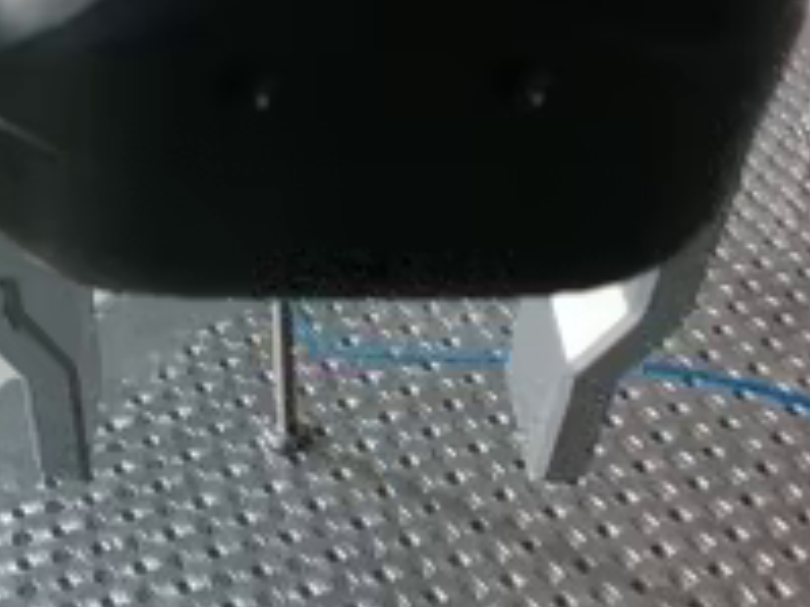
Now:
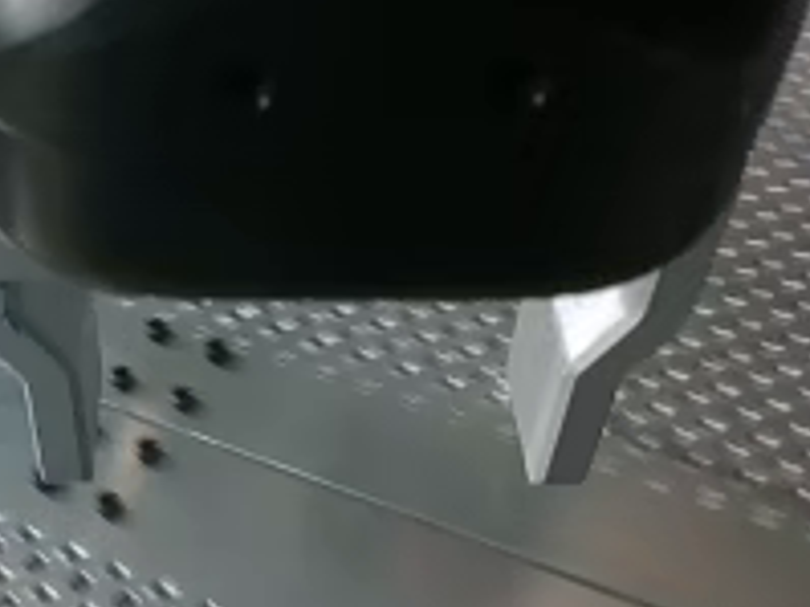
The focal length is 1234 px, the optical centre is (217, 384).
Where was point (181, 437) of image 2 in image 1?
out of view
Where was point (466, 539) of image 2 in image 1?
out of view
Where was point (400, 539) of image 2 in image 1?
out of view
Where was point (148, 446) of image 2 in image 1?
out of view
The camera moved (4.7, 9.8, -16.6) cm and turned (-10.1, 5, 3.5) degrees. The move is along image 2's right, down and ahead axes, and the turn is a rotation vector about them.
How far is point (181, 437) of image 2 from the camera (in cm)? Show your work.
Match in image 1: out of view, so can't triangulate
Estimated depth ≈ 50.7 cm
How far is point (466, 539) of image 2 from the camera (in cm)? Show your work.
Match in image 1: out of view, so can't triangulate
Estimated depth ≈ 46.9 cm
